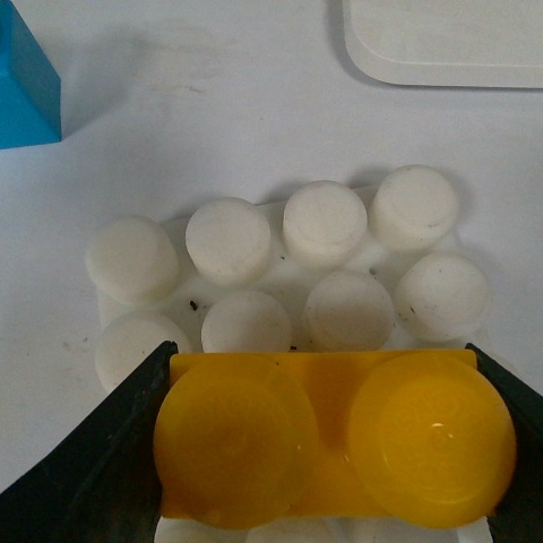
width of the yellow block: 2.9 centimetres.
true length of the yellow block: 5.7 centimetres.
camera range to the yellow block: 6.9 centimetres.
